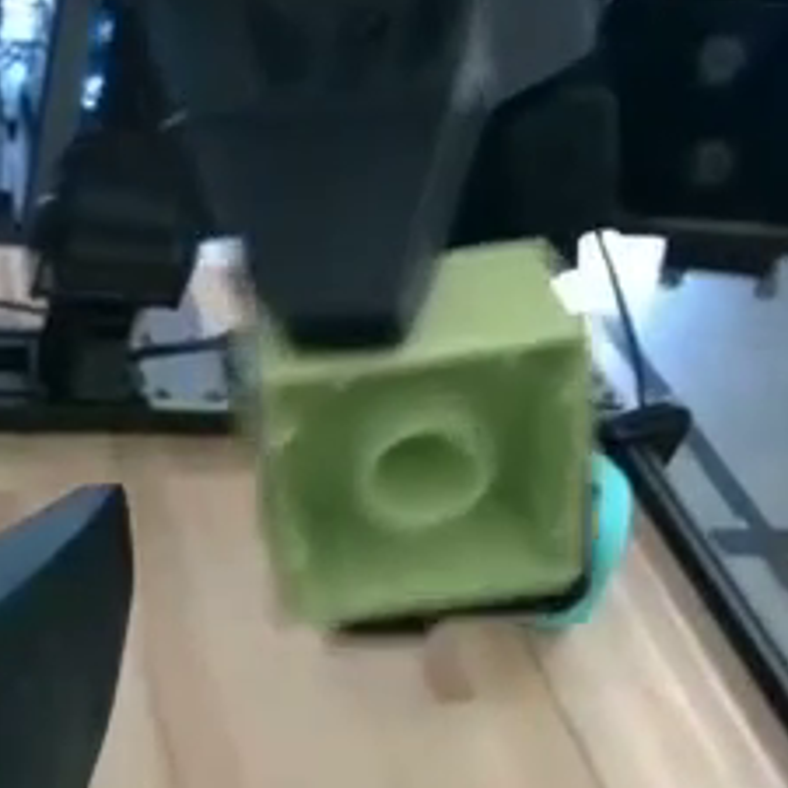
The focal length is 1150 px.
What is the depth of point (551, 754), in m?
0.585
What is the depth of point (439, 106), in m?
0.120
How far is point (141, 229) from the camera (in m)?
0.586
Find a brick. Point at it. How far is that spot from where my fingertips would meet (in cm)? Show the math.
Where the fingertips would meet: at (530, 547), depth ≈ 10.9 cm
Brick: at (425, 460), depth ≈ 11.2 cm
Forward = object depth - fingertip depth = 11.2 - 10.9 = 0.3 cm
Right of the fingertips ≈ -1.0 cm
Down from the fingertips ≈ -0.8 cm
Distance = sqrt(forward^2 + right^2 + down^2) = sqrt(0.3^2 + (-1.0)^2 + (-0.8)^2) = 1.3 cm
